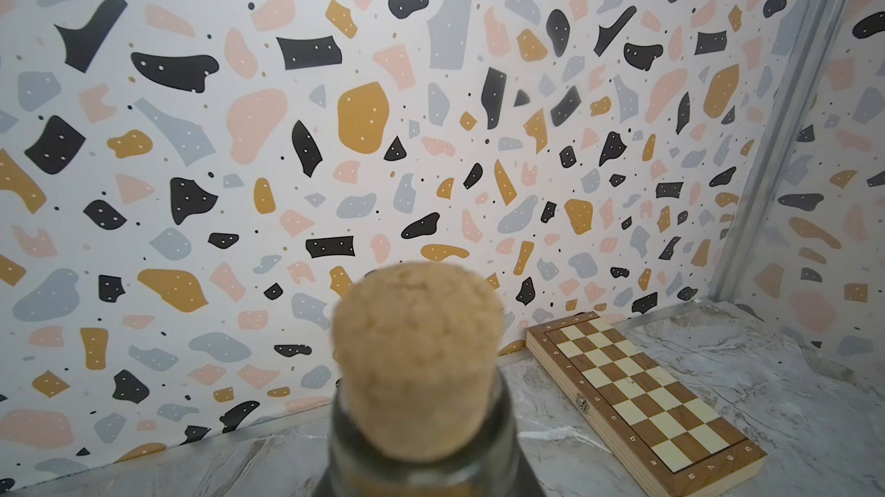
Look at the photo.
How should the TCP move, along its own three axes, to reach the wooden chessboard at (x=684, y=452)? 25.5 cm right; 24.3 cm down; 15.0 cm forward
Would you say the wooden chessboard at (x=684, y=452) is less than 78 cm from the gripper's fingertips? yes
